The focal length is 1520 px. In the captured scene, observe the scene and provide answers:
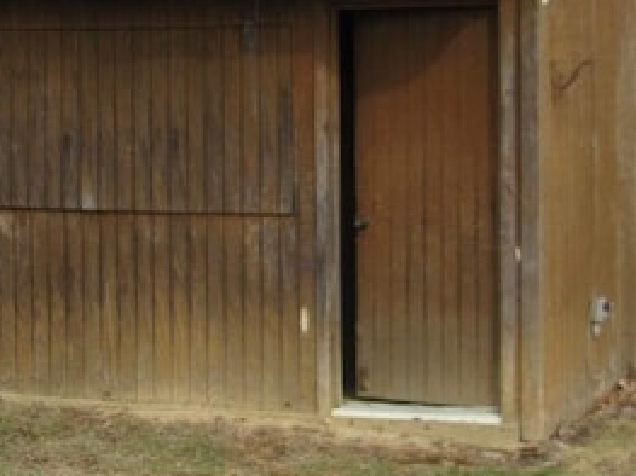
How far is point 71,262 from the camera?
29.8 ft

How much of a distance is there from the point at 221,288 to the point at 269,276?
12.8 inches

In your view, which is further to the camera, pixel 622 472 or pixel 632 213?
pixel 632 213

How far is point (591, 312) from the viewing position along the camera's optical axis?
8.79 metres

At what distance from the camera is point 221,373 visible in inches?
344

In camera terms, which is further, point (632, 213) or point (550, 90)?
point (632, 213)

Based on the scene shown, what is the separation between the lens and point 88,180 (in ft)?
29.4

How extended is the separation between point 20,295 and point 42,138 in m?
0.97

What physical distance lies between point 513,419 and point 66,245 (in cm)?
288

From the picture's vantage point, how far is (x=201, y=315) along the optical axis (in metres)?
8.78

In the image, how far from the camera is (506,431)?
317 inches

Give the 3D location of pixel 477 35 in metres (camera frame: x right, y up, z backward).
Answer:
(0.86, 1.09, -8.10)

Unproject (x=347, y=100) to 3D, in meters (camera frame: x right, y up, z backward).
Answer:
(0.17, 0.79, -8.61)

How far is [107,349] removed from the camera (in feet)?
29.7

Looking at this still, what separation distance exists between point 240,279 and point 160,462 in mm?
1256

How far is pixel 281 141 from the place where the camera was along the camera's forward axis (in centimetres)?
846

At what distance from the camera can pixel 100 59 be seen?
8862 mm

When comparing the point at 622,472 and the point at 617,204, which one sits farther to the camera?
the point at 617,204

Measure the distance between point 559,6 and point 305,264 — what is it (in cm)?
199

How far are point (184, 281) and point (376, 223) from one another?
117 centimetres

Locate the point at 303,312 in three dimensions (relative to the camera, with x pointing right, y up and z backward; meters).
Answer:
(-0.08, -0.42, -8.49)
